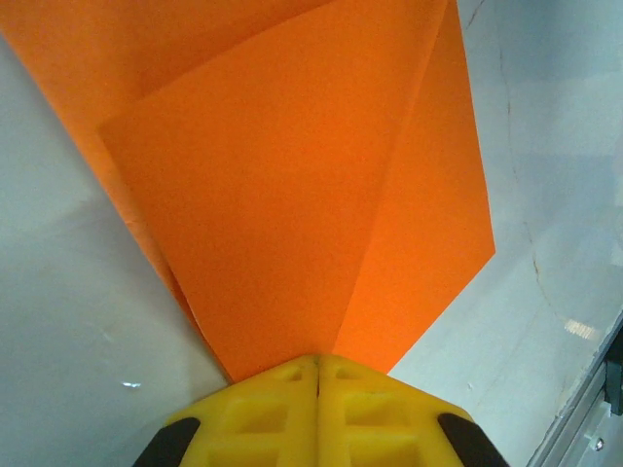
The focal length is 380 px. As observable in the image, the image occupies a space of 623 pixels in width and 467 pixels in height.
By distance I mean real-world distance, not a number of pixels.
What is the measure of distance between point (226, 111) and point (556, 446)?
0.941 feet

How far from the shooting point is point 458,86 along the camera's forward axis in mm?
108

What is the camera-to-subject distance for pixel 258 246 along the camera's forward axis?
0.08 meters

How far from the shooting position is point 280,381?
7.7cm

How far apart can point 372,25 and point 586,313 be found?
0.22 metres

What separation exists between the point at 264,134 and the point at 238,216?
0.054ft

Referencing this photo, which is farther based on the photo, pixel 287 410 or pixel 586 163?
pixel 586 163

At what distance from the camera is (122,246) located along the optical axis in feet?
0.20

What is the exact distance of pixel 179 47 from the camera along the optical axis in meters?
0.06

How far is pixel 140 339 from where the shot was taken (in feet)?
0.22

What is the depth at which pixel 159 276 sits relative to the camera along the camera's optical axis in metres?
0.07

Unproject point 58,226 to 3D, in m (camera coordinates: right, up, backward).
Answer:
(-0.038, 0.001, -0.056)

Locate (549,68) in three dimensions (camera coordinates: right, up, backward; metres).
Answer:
(0.087, 0.061, -0.139)

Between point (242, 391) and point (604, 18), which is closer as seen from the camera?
point (242, 391)

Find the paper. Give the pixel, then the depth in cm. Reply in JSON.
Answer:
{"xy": [292, 195], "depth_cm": 8.1}

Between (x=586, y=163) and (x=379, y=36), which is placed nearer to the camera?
(x=379, y=36)

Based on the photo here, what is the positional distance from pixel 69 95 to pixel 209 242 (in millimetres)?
32

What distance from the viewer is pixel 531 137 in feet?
0.46
